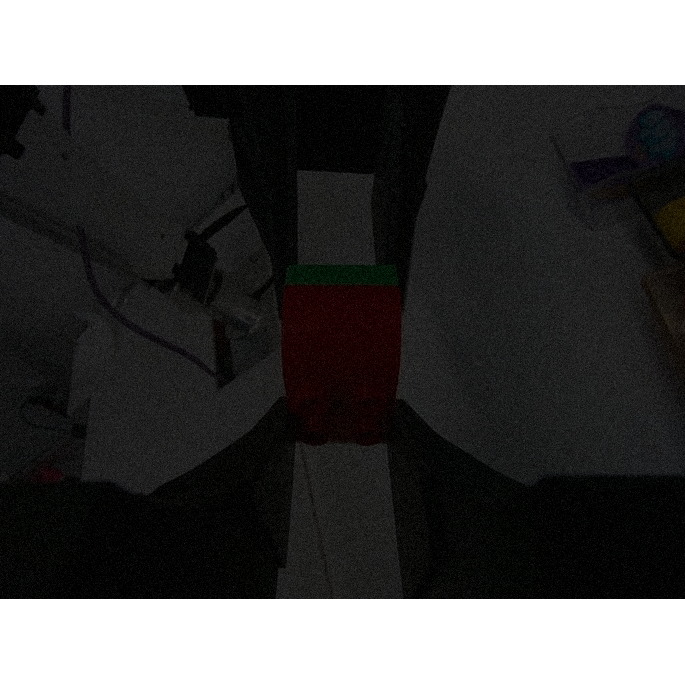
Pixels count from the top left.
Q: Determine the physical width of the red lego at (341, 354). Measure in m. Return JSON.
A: {"value_m": 0.030}
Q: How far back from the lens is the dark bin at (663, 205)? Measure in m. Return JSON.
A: {"value_m": 0.320}
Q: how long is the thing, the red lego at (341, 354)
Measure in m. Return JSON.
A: {"value_m": 0.054}
